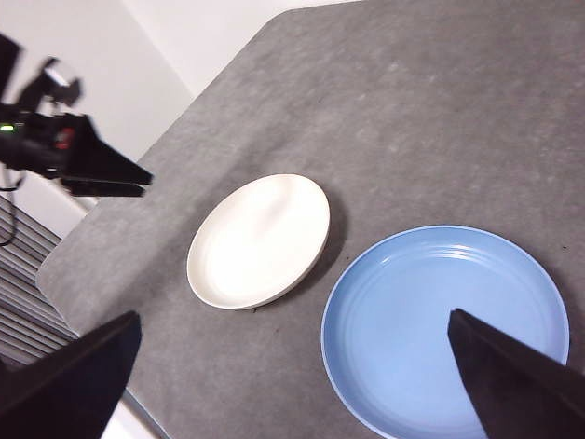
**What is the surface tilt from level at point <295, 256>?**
4°.

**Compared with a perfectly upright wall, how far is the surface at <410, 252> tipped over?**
58°.

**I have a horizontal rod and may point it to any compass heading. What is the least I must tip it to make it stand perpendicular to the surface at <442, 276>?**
84°.

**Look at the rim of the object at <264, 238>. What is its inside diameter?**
0.188 m.

